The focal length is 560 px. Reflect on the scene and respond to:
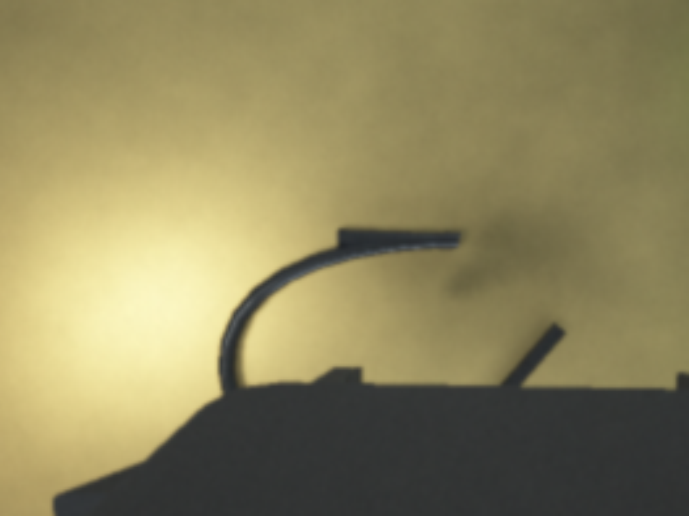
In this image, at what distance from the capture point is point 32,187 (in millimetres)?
229

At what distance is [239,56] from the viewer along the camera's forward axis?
0.213 m

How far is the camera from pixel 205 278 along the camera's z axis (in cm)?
22.5

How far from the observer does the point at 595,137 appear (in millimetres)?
199

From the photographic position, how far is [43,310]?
0.769 feet

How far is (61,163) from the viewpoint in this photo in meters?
0.227

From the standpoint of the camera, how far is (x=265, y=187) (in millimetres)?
217

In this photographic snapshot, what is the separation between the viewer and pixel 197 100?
21.7 cm

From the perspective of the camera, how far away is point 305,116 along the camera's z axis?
0.213 metres
